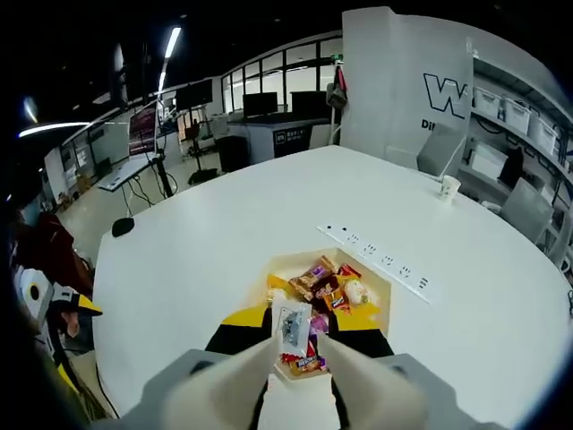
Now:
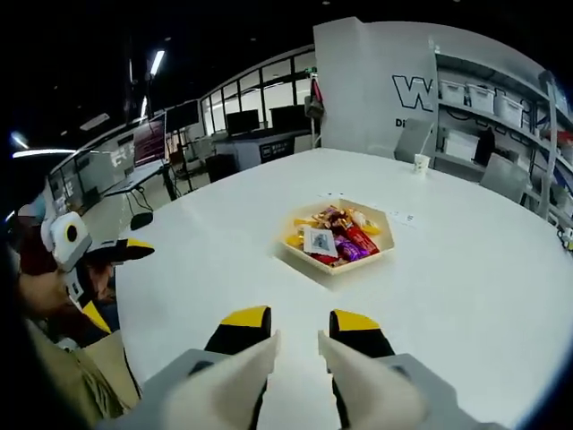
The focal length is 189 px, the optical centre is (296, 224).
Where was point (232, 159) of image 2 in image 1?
[244, 141]
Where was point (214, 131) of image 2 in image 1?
[233, 109]
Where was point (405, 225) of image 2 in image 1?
[414, 295]
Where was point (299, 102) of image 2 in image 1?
[322, 88]
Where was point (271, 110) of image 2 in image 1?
[292, 94]
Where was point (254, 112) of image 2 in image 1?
[273, 95]
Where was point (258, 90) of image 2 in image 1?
[280, 72]
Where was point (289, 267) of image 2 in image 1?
hidden
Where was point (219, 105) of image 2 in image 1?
[240, 83]
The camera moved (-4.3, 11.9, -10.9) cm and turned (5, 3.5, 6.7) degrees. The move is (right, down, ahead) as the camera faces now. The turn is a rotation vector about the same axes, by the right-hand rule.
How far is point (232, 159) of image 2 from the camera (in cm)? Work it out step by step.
In image 1: (244, 141)
Lens distortion: too large to triangulate
Depth by eye ≈ 246.6 cm
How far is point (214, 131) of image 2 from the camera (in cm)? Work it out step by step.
In image 1: (233, 109)
Lens distortion: too large to triangulate
Depth by eye ≈ 494.2 cm
